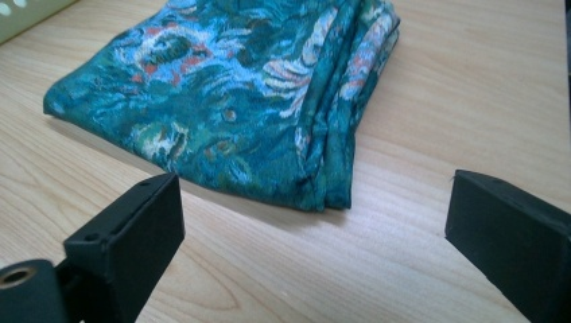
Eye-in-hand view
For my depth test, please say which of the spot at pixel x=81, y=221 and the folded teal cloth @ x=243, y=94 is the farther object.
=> folded teal cloth @ x=243, y=94
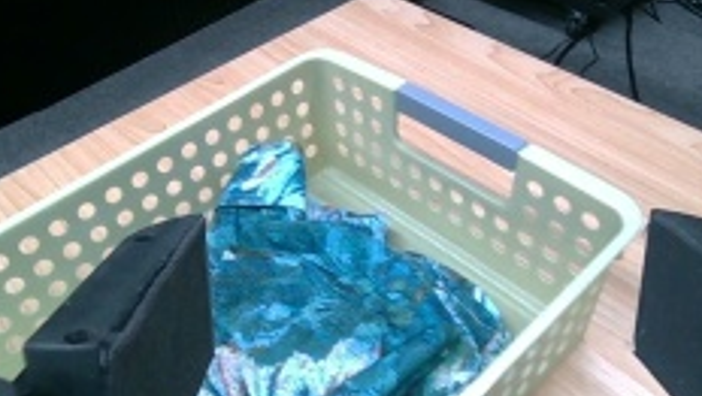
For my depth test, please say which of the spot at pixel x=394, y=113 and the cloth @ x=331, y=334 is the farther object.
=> spot at pixel x=394, y=113
